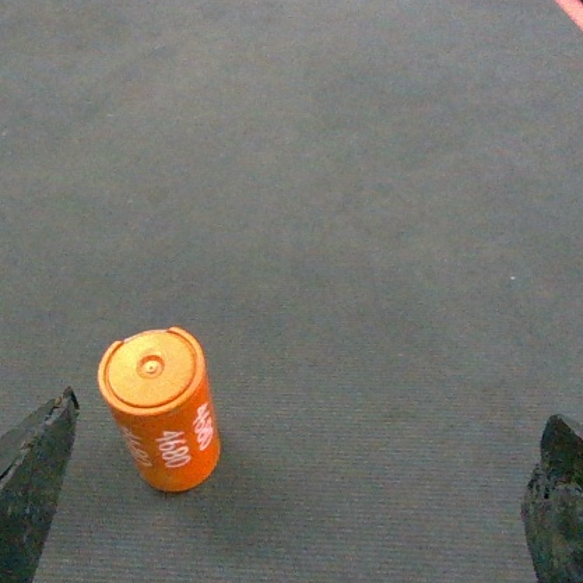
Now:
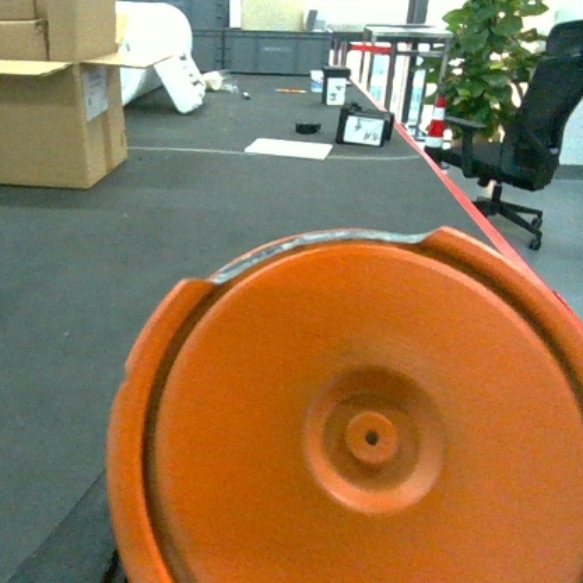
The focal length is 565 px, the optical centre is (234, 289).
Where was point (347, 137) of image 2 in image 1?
out of view
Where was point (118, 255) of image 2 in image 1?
[70, 38]
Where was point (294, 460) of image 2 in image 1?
moved
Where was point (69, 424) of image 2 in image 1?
[4, 236]
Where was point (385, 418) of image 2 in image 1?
moved
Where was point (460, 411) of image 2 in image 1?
moved
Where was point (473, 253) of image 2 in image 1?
moved
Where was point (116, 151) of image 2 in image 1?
out of view
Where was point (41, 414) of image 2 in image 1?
out of view
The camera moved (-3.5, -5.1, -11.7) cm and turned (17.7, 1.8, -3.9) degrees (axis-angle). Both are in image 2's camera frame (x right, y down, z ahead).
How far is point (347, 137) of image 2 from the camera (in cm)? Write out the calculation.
In image 1: out of view, so can't triangulate
Depth ≈ 158.5 cm
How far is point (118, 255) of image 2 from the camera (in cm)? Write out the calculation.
In image 1: (70, 38)
Lens distortion: small
Without the rotation = (70, 38) rotated by (-17.7, -1.8, 3.9) degrees = (76, 216)
Disparity in x = 76 - 118 = -42 px
Pixels from centre = 76 - 234 = -158 px
Depth = (focal length · move right - pixels from centre · move ahead) / disparity = (565 · (-3.5) - (-158) · (-11.7)) / (-42) = (-1977.5 - 1848.6) / (-42) = -3826.1 / (-42) = 91.1 cm
